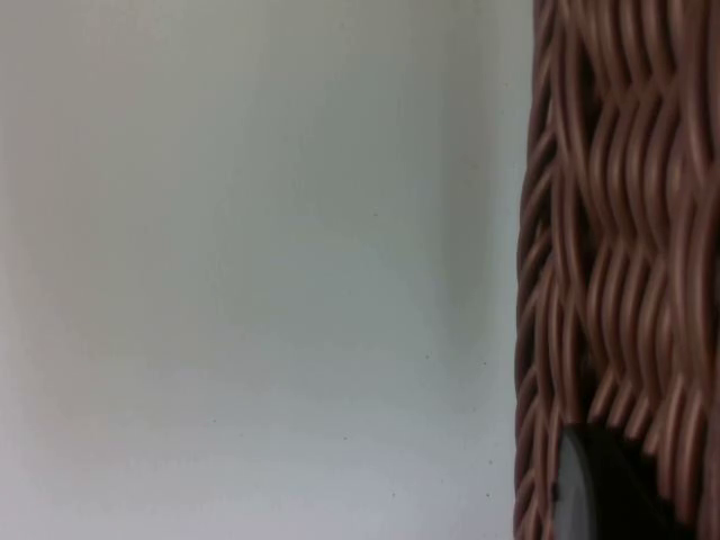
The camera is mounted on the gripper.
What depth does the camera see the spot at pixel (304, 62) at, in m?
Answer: 0.300 metres
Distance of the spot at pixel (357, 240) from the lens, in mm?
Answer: 318 millimetres
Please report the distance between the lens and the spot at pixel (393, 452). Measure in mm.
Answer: 337 millimetres
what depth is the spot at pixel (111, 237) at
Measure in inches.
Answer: 10.7 inches
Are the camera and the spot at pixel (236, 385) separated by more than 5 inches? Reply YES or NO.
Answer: YES
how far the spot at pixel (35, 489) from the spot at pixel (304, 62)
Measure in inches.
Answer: 8.0 inches
